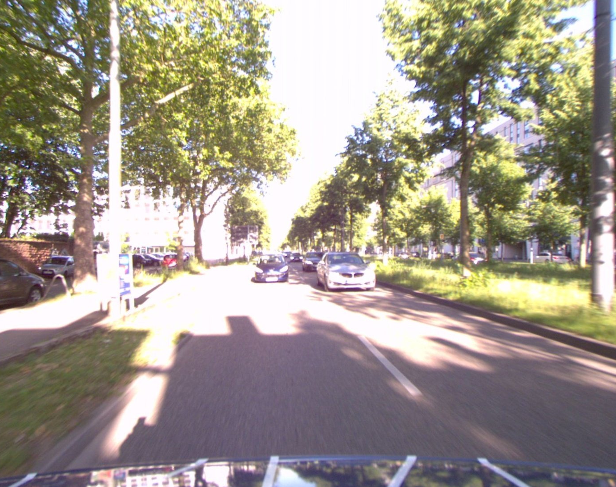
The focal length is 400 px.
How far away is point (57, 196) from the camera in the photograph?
86.5 ft

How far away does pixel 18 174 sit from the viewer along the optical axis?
2372cm

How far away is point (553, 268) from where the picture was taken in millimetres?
24397

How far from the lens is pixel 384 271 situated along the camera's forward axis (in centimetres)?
1980

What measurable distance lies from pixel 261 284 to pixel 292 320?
10.3 m

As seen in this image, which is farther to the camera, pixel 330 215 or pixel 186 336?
pixel 330 215

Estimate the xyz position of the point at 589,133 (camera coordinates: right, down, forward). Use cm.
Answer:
(1428, -561, 2229)

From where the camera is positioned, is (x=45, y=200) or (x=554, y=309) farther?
(x=45, y=200)

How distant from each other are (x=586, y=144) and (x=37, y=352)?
26027 millimetres

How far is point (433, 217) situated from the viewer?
4435cm

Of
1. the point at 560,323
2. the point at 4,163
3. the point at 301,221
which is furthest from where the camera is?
the point at 301,221

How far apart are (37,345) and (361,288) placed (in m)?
11.8

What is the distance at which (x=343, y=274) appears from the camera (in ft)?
52.1

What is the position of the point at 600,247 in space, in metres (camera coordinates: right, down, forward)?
(5.20, 0.08, 7.76)

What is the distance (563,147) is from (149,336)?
24.1 m

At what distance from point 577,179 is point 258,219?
41498 mm

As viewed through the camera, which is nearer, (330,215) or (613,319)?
(613,319)

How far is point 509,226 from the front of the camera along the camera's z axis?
174 ft

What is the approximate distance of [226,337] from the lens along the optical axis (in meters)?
7.76

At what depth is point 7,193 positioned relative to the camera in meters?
28.0

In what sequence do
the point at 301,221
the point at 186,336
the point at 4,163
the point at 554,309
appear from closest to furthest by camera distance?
the point at 186,336 < the point at 554,309 < the point at 4,163 < the point at 301,221

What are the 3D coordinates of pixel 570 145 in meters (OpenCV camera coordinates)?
(13.72, -5.16, 22.85)

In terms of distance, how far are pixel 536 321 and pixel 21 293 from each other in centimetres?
1353
